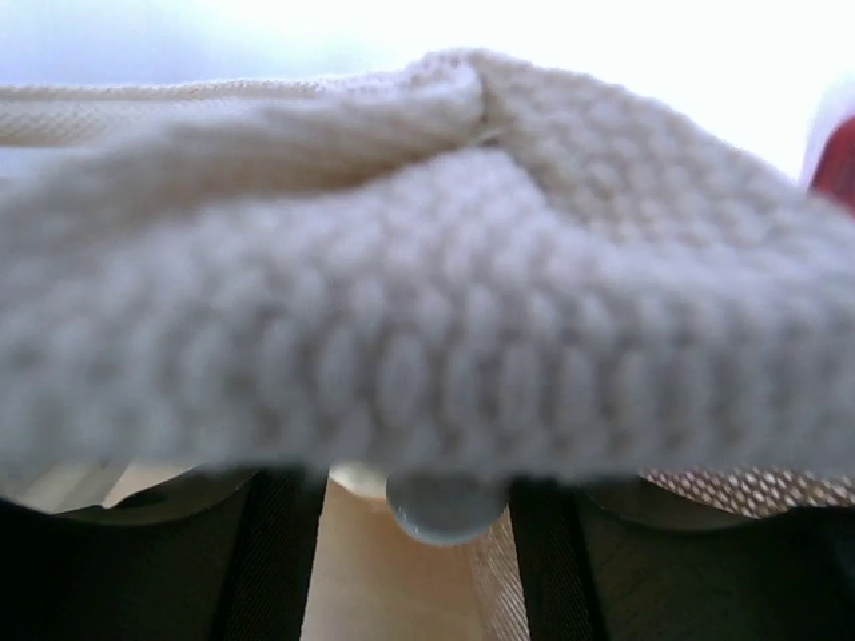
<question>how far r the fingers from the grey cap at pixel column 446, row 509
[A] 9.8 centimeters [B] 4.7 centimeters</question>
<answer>B</answer>
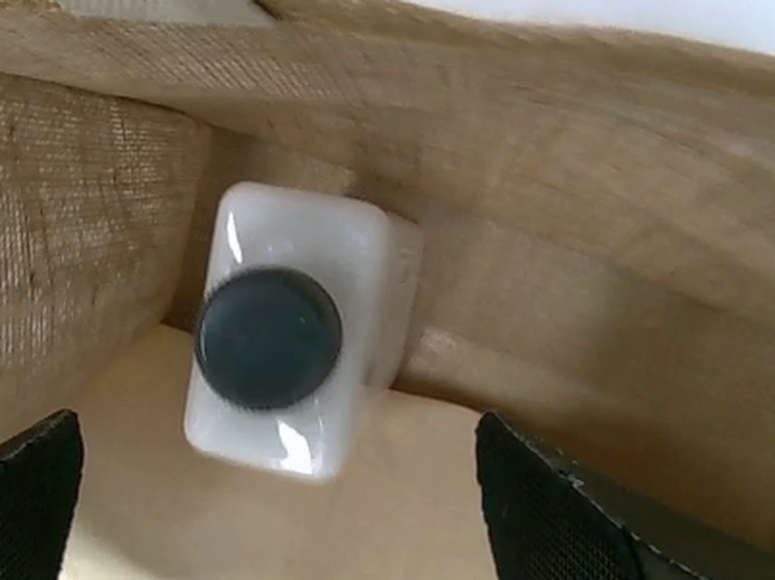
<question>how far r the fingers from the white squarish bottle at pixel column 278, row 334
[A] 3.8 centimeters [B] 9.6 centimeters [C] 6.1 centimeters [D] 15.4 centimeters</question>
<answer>A</answer>
